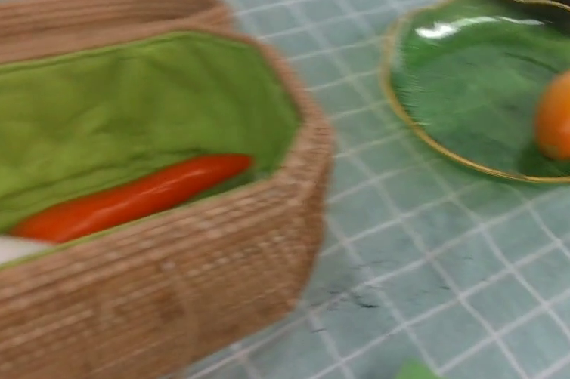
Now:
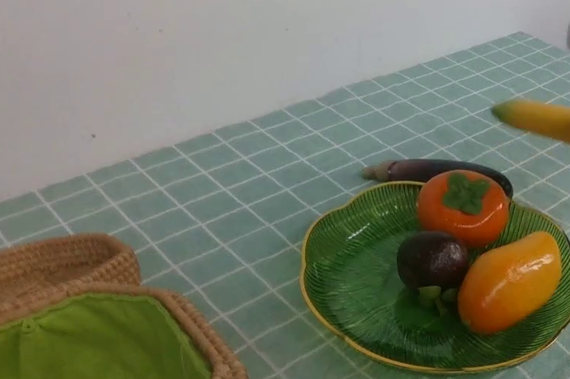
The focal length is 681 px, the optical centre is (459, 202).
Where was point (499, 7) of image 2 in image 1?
out of view
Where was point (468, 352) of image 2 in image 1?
[529, 166]
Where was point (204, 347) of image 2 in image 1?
[296, 99]
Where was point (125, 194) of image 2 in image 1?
out of view
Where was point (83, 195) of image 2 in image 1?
out of view
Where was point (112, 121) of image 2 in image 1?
out of view
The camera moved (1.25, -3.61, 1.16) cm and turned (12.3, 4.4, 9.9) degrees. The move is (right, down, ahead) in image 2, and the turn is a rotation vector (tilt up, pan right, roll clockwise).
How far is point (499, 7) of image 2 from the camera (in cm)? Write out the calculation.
In image 1: out of view, so can't triangulate
Depth ≈ 109.7 cm
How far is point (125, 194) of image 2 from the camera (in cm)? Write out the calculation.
In image 1: out of view, so can't triangulate
Depth ≈ 69.3 cm
